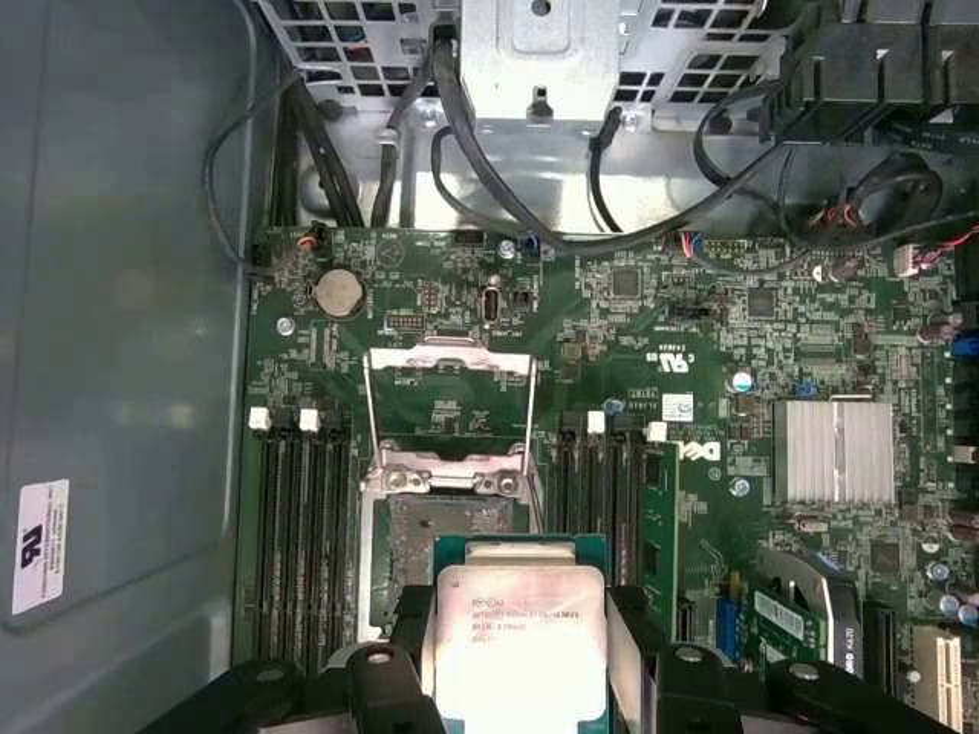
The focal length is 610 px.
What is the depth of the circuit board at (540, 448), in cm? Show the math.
Real span ≈ 29.9 cm
Edge pixels: (243, 448), (952, 448)
Span in the image = 952 − 243 = 709 px
Depth = focal length × real span / span in the image = 610 × 29.9 / 709 = 25.7 cm
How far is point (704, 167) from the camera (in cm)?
25.2
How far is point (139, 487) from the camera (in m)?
0.19
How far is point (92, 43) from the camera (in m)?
0.16
